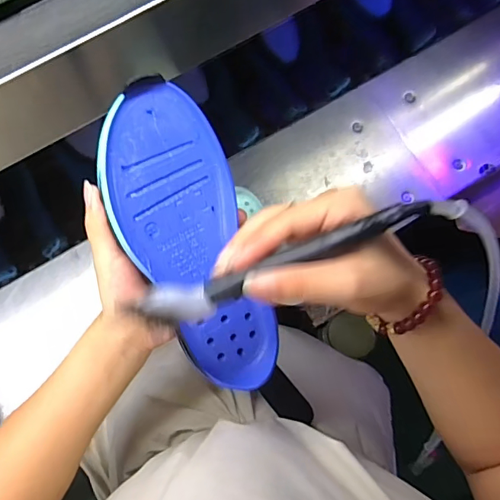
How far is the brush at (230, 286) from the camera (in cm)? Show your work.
Edges: (130, 311), (432, 208)
Physical span parallel to the image plane ≈ 17.6 cm
Span in the image = √((432 - 130)² + (311 - 208)²) = 319 px
Focal length ≈ 460 px
Distance = focal length · physical span / span in the image = 460 · 17.6 / 319 = 25.4 cm
